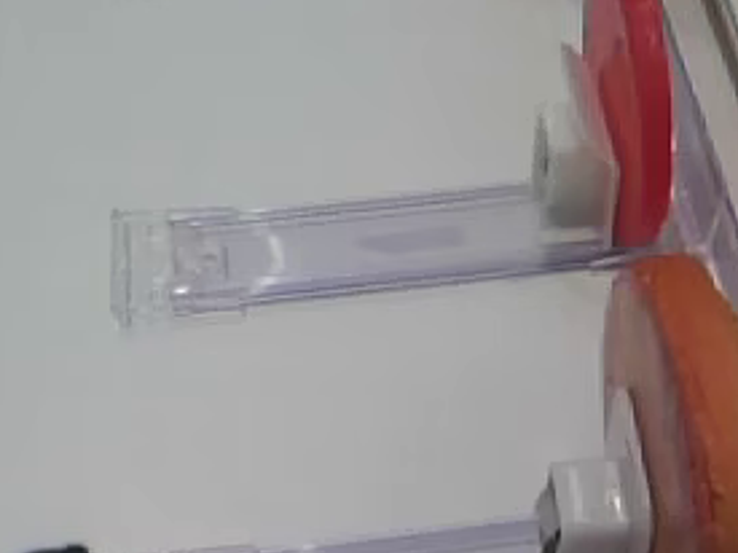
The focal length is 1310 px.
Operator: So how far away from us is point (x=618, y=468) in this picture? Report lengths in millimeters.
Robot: Depth: 291 millimeters.
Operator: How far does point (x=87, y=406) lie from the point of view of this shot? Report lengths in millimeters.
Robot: Somewhere near 380 millimeters.
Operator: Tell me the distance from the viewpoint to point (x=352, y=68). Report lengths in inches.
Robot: Looks like 17.8 inches.
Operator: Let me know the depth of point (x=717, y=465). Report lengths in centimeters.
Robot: Depth: 24.9 centimeters.
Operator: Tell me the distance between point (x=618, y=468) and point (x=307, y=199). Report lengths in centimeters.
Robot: ~16.1 centimeters
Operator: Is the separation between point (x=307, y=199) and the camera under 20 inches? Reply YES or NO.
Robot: YES
